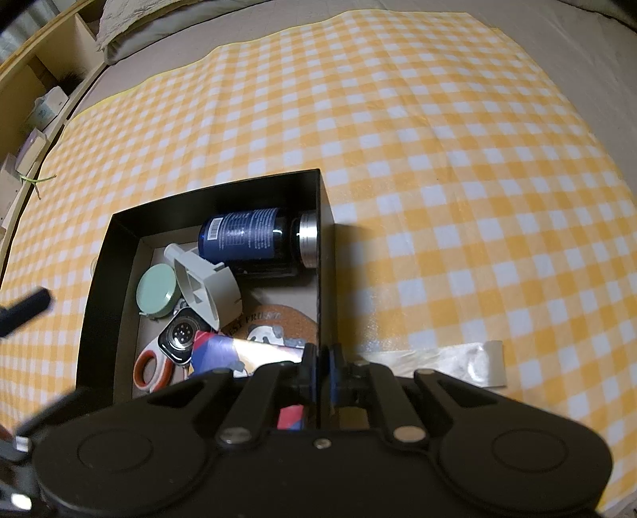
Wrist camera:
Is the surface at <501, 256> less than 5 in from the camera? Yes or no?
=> No
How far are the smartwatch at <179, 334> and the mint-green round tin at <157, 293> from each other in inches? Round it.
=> Approximately 2 in
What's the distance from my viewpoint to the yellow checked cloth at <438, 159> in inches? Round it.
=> Approximately 10 in
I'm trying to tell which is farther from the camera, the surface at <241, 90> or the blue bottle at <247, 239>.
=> The surface at <241, 90>
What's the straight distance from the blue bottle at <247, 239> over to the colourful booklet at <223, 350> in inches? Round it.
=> Approximately 3 in
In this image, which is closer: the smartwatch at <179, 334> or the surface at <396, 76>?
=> The smartwatch at <179, 334>
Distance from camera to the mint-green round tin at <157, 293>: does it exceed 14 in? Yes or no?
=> No
